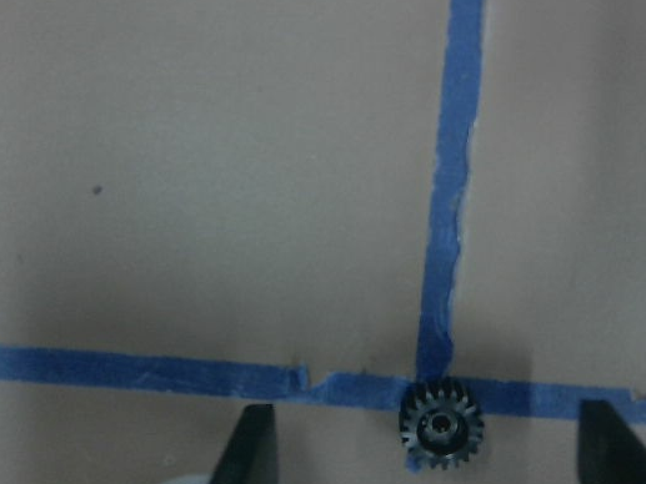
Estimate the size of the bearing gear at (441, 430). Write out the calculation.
Physical span ≈ 2.2 cm
Opposite edges: (433, 381), (448, 466)
Apparent span = √((448 − 433)² + (466 − 381)²) = 86 px
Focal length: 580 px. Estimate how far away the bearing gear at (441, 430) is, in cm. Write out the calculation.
Depth = focal length × physical span ÷ apparent span = 580 × 2.2 ÷ 86 = 14.8 cm
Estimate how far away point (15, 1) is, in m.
0.15
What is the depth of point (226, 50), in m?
0.15
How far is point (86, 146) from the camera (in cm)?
15.3
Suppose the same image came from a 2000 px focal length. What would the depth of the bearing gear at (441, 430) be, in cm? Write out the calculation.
Depth = focal length × physical span ÷ apparent span = 2000 × 2.2 ÷ 86 = 51.2 cm
